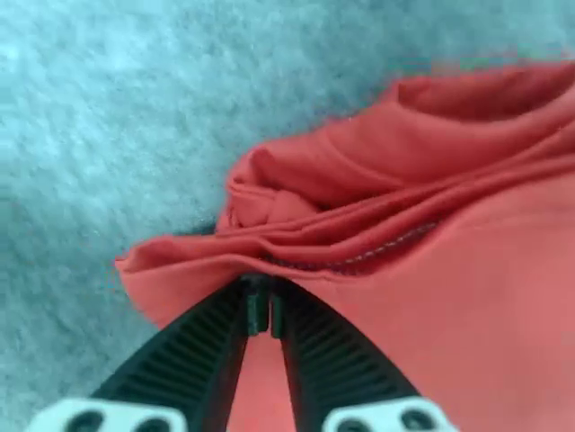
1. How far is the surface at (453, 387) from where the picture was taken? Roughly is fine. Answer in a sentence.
The surface at (453, 387) sits about 161 mm away.
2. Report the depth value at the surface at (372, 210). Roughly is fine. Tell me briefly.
Roughly 120 mm.
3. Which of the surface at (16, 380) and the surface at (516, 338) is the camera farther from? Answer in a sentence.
The surface at (16, 380), it's more distant.
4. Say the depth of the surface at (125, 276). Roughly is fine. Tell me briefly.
Somewhere near 138 mm.
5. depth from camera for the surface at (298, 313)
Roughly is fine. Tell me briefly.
About 112 mm from the camera.
